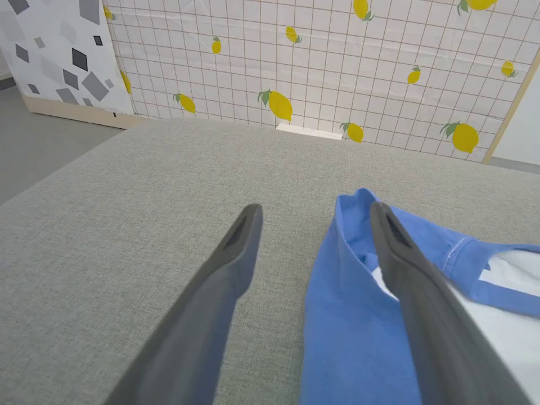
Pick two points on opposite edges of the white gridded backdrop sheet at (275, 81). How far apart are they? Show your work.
Real size ≈ 120.8 cm
Edge pixels: (131, 81), (522, 81)
Size in the image = 522 - 131 = 391 px
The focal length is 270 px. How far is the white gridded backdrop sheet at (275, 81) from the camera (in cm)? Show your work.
Depth = focal length * real size / size in the image = 270 * 120.8 / 391 = 83.4 cm
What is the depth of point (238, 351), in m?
0.154
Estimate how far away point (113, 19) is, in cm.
81.8
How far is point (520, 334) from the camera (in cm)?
16.7
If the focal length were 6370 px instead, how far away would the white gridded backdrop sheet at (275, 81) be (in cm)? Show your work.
Depth = focal length * real size / size in the image = 6370 * 120.8 / 391 = 1968.0 cm
